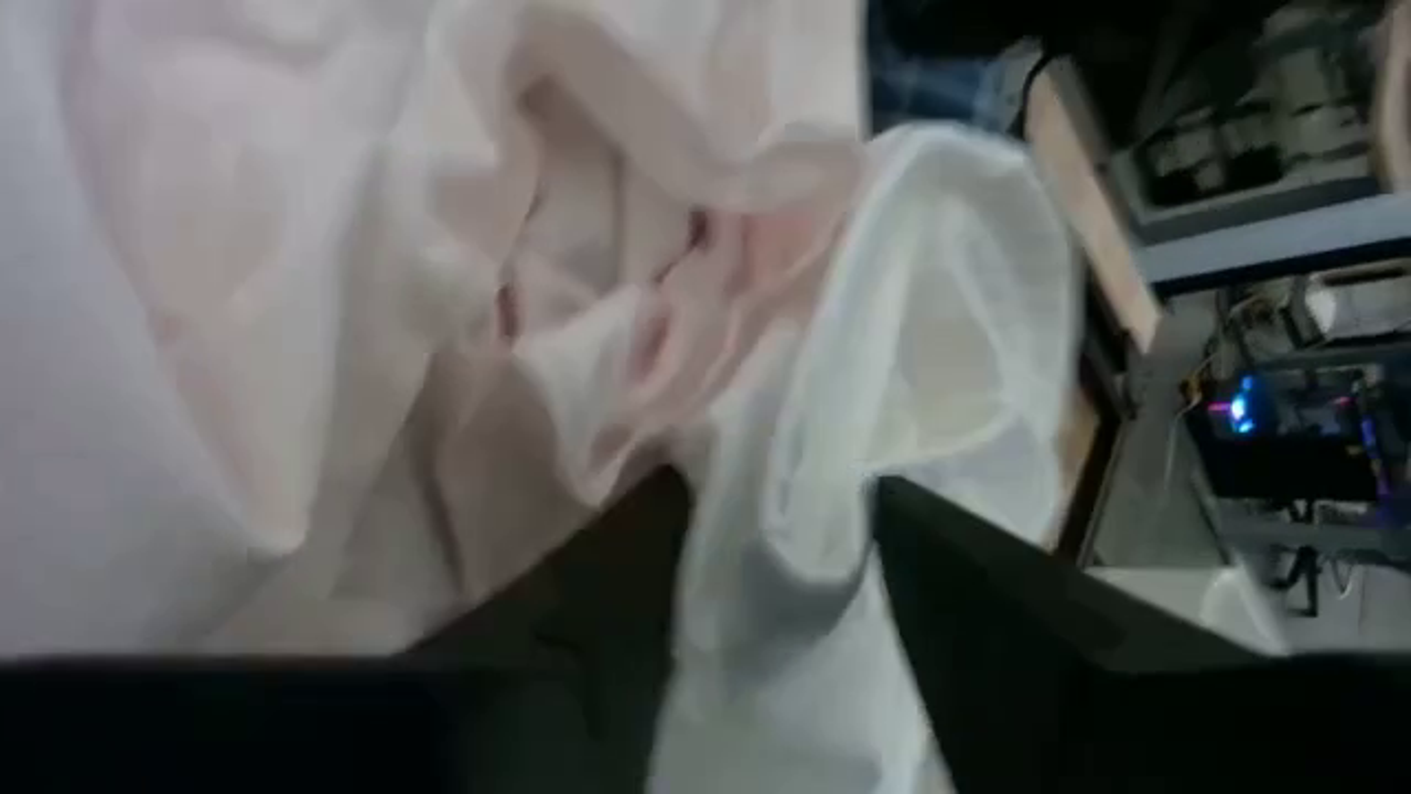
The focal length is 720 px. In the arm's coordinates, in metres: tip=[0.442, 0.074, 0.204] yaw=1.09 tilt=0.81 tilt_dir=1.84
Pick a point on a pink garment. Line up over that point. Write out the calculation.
Pink garment: pixel (419, 232)
Spot straight below the gripper: (767, 520)
Offset right in the picture ~ -0.050 m
Offset up in the picture ~ 0.039 m
Picture right, in the arm's axes = (cos(yaw), sin(yaw)) = (cos(1.09), sin(1.09)) = (0.462, 0.887)
Picture up, in the arm's axes = (-sin(yaw), cos(yaw)) = (-0.887, 0.462)
Move = offset right * picture right + offset up * picture up = -0.050 * (0.462, 0.887) + 0.039 * (-0.887, 0.462) = (-0.058, -0.026) m
Goal = tip + move = (0.442, 0.074) + (-0.058, -0.026) = (0.384, 0.048) m
Length of the move = sqrt((-0.058)**2 + (-0.026)**2) = 0.064 m
Already lined up (within 0.02 m)? 0.064 >= 0.02, so no
